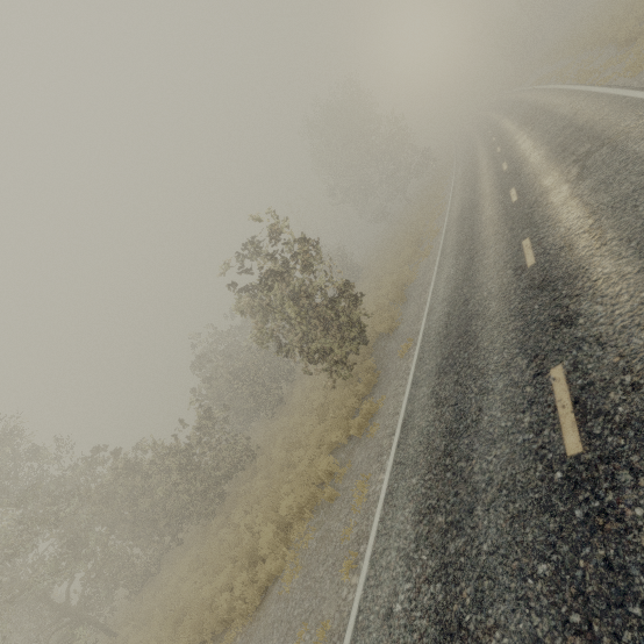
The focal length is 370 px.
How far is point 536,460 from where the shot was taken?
13.7 feet

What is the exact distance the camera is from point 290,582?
7542 mm

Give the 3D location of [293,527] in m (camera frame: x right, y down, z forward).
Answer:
(-0.70, 5.27, 9.29)

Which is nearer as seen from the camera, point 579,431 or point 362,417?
point 579,431

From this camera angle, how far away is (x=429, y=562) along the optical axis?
4.52 metres

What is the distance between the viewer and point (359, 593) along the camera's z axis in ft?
17.4

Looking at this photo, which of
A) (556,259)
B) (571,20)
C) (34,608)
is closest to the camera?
(556,259)

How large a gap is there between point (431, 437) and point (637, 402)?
3333mm

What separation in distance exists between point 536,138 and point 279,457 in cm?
1606

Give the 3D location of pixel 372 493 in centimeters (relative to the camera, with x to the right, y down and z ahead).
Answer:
(103, 344, 721)

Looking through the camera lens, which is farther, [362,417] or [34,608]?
[34,608]

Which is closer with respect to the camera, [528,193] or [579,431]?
[579,431]

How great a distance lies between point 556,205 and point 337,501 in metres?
8.69

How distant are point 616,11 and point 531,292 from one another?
22.4 m

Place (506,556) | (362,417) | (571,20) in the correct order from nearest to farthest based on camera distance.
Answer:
(506,556), (362,417), (571,20)

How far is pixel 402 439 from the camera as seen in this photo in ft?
24.2

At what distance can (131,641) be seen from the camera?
1307cm

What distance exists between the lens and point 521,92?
97.1ft

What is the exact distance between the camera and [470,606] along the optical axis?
11.9 feet

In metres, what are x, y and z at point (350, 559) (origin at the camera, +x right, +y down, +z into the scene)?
(0.52, 4.23, 6.35)

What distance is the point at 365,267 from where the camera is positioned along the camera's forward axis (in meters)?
34.4

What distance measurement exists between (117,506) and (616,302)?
18976 millimetres
